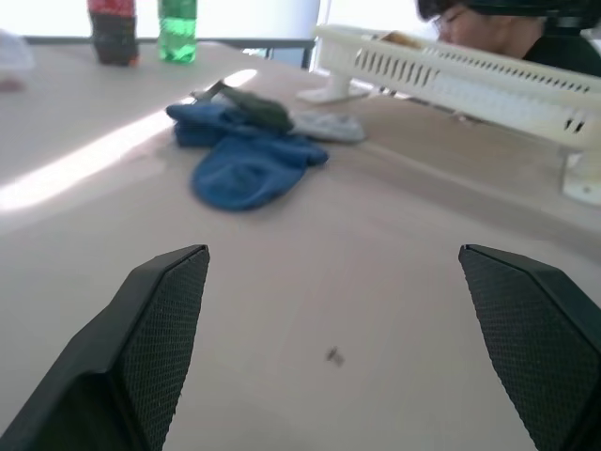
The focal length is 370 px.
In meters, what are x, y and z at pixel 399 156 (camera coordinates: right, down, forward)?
(0.114, -0.081, 0.417)

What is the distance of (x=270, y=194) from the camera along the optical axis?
10.90 inches

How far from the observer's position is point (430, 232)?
11.09 inches

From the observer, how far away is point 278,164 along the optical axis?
0.315 metres

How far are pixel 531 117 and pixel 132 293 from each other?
0.403 m

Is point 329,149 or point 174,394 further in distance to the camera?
point 329,149

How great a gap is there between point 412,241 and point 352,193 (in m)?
0.073

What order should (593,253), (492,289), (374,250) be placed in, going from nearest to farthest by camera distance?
(492,289) → (374,250) → (593,253)

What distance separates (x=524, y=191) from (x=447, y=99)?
0.417 ft

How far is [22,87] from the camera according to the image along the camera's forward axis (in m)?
0.398

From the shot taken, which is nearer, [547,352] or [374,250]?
[547,352]

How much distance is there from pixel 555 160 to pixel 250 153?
0.445 m

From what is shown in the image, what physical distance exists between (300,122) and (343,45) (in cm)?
11.1

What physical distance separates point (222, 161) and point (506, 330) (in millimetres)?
259

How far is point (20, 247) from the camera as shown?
0.639 feet

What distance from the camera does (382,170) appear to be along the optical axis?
0.372 m

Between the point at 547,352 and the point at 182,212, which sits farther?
the point at 182,212

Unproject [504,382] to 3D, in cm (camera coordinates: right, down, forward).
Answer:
(4.5, 3.4, 8.1)

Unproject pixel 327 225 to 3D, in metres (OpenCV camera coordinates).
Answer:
(0.021, -0.003, 0.266)

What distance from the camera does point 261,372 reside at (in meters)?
0.157

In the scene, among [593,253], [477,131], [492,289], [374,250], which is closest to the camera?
[492,289]

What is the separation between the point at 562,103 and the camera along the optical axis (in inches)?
13.17

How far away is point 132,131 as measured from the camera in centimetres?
35.3
